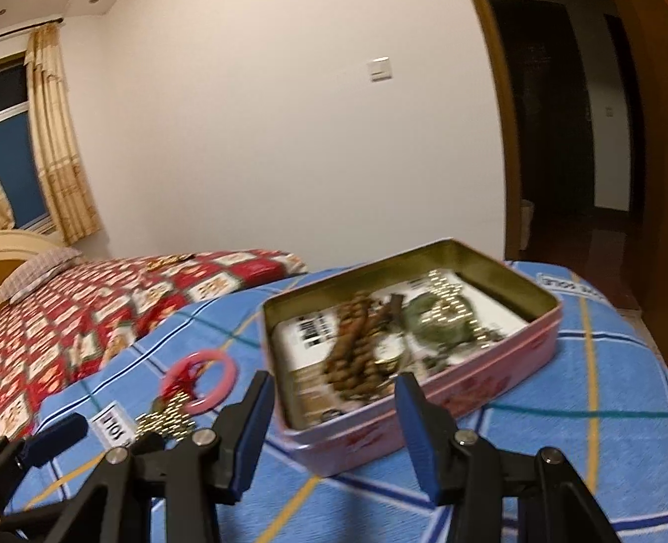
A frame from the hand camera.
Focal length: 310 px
1. Which is the closer of the two, the surface at <239, 88> or the surface at <205, 327>?
Should be the surface at <205, 327>.
2. Find the pink tin. Give the pixel, then the depth in millimetres.
<488, 380>, 156 millimeters
